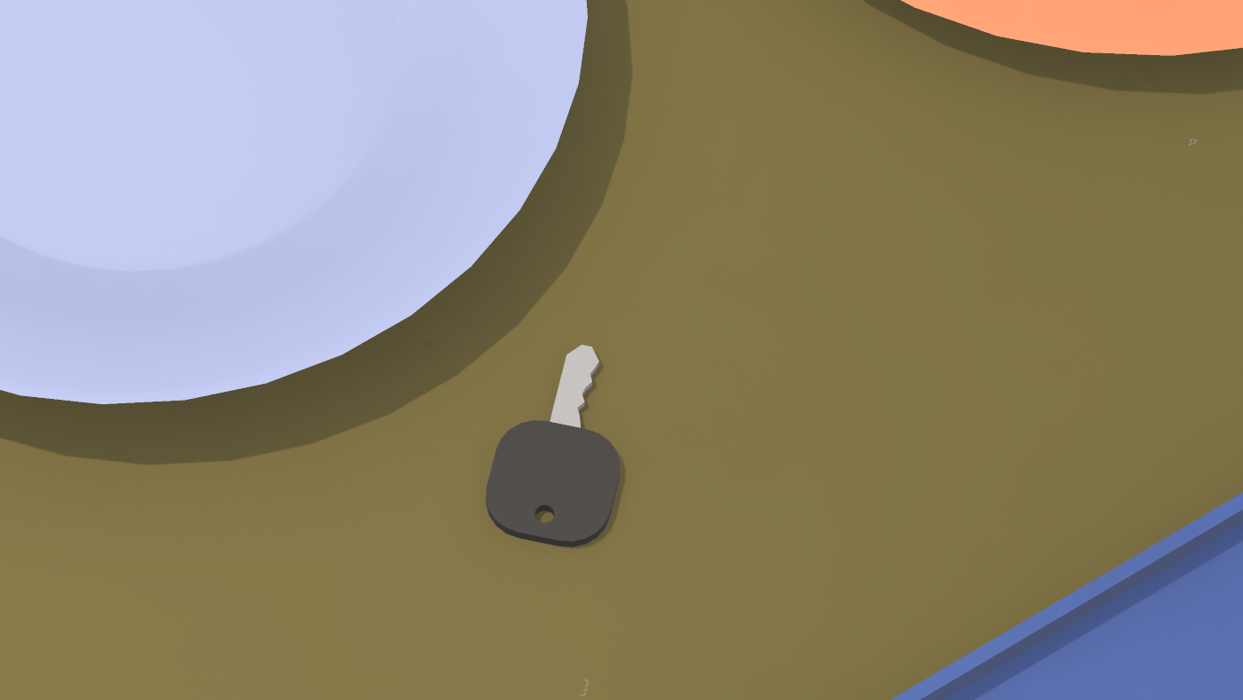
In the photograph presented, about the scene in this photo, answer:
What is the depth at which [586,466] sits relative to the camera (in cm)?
80.0

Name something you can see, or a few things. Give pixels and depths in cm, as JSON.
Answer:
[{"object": "key", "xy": [556, 468], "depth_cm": 80.0}]

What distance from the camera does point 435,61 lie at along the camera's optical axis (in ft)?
2.752

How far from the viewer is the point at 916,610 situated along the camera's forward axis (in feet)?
2.590

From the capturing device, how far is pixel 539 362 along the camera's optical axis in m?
0.814

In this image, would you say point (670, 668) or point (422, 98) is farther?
point (422, 98)

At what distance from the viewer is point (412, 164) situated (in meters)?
0.825

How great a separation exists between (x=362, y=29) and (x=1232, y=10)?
0.188 meters

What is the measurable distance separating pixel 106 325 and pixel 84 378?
0.066ft

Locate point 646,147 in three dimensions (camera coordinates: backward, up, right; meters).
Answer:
(-0.839, 0.044, 0.005)

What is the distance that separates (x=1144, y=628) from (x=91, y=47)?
25.8cm

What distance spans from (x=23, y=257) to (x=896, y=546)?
192mm

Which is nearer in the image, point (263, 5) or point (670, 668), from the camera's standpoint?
point (670, 668)

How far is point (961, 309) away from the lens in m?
0.821

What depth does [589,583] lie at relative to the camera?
791mm

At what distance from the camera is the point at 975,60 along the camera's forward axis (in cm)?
85.0

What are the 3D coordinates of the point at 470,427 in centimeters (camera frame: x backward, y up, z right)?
(-80.7, -1.6, -3.1)
